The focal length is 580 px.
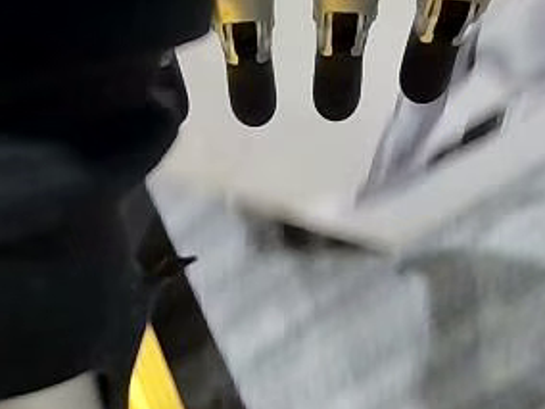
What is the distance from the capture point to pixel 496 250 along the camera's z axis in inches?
21.47

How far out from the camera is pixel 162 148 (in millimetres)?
70

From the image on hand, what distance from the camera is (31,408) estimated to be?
68 mm

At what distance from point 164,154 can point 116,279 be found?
0.056 feet

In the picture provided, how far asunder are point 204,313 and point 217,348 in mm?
44

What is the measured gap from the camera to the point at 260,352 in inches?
25.81

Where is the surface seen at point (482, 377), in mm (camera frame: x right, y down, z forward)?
(200, 166, 542)

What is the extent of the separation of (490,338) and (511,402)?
6.0 cm

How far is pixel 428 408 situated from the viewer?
56.2cm

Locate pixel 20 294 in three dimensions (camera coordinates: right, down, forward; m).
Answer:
(-0.027, 0.010, 0.063)

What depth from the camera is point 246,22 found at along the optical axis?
0.14 m

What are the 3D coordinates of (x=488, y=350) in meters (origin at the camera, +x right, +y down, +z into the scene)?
(0.206, 0.140, 0.542)

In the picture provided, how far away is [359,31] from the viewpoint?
150 mm

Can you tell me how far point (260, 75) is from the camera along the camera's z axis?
0.16 m

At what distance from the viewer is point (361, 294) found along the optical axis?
1.979 ft

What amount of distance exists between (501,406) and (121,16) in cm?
57.0

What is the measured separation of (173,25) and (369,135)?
0.882 feet
